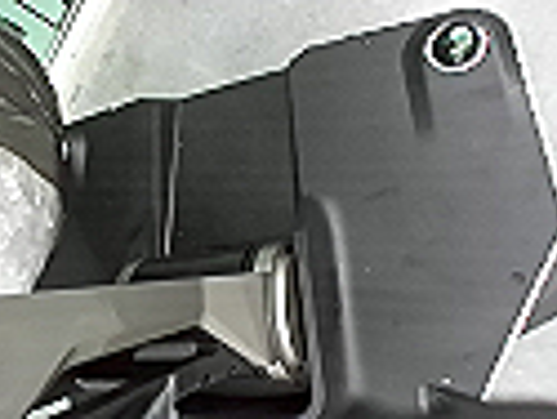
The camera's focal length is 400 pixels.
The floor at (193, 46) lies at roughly 80cm from the camera.
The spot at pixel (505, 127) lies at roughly 40cm from the camera.
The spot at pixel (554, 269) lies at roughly 37cm from the camera.
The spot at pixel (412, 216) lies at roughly 42cm from the camera.
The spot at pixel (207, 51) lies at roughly 79cm from the camera.
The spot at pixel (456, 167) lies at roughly 41cm from the camera.
